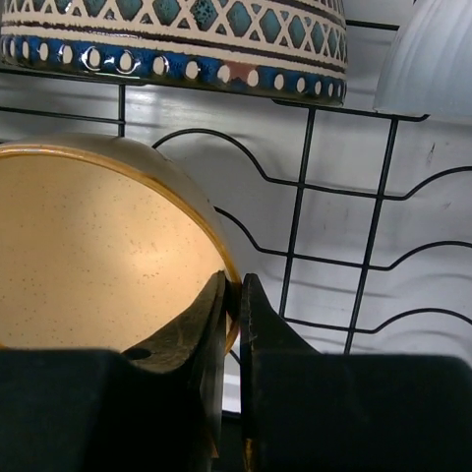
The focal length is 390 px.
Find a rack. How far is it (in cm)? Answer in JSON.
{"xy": [381, 196], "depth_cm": 20.0}
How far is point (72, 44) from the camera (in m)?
0.086
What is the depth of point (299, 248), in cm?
21.5
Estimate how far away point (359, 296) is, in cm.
21.9
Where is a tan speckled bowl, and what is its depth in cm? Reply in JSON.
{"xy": [70, 240], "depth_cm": 17.0}
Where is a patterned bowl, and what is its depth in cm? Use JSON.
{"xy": [268, 48], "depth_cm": 9.1}
